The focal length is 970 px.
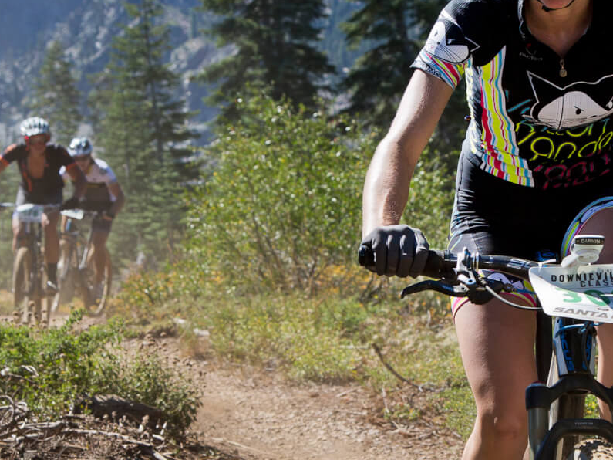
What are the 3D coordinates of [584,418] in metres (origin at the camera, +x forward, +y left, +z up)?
(2.39, -0.71, -0.48)

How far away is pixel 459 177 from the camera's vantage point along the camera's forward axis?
131 inches

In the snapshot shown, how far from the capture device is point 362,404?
29.0ft

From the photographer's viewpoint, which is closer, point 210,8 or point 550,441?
point 550,441

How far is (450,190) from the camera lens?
59.7 ft

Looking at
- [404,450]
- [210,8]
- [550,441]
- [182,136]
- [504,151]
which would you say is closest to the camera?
[550,441]

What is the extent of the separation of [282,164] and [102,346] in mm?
7228

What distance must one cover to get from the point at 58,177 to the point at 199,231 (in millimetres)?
2862

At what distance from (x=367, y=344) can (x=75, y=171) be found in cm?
473

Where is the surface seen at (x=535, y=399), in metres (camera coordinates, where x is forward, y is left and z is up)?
(2.45, -0.59, -0.44)

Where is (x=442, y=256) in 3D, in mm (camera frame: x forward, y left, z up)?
(2417, -343, -66)

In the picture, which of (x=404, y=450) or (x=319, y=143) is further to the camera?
(x=319, y=143)

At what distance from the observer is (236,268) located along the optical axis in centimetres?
1397

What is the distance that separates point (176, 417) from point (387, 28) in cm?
2894

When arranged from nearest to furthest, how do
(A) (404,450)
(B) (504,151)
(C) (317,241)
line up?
(B) (504,151), (A) (404,450), (C) (317,241)

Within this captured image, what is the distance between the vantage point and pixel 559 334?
2529 mm

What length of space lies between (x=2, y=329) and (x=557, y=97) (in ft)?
14.4

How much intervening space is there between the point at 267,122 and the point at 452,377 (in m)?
6.98

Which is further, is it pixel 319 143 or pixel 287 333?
pixel 319 143

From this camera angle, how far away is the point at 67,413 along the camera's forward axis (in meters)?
5.98

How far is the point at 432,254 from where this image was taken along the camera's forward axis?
2.37 m

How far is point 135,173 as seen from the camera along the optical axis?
178 feet

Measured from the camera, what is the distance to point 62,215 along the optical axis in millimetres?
12437
